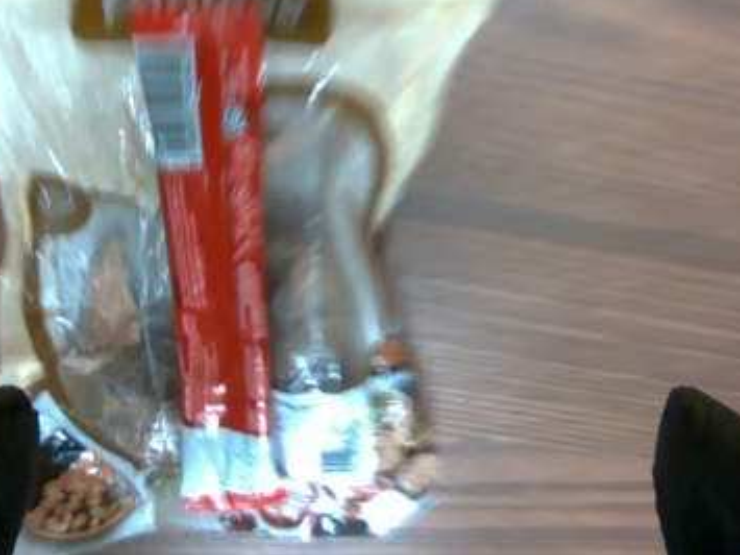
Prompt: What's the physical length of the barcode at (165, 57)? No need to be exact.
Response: ~3 centimeters

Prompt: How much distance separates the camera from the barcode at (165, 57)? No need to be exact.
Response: ~17 centimeters

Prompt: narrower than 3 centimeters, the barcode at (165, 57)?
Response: yes

